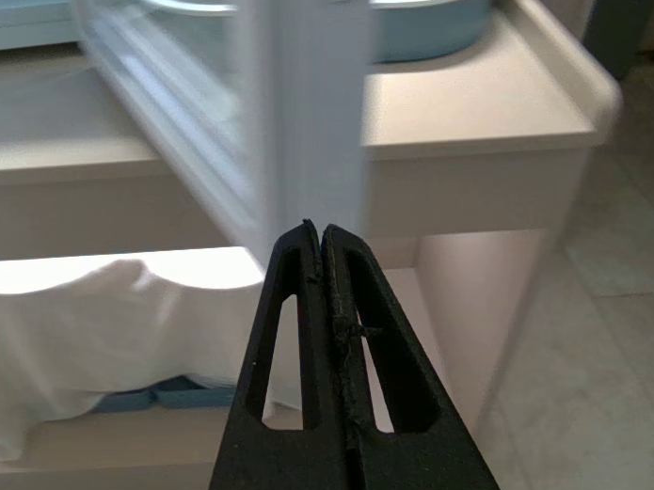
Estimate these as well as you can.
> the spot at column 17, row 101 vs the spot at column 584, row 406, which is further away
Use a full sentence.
Between the spot at column 584, row 406 and the spot at column 17, row 101, the one that lies farther from the camera is the spot at column 584, row 406.
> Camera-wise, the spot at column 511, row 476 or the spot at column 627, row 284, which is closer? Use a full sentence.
Of the two, the spot at column 511, row 476 and the spot at column 627, row 284, the one nearest the camera is the spot at column 511, row 476.
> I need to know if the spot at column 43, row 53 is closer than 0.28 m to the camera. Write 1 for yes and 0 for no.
0
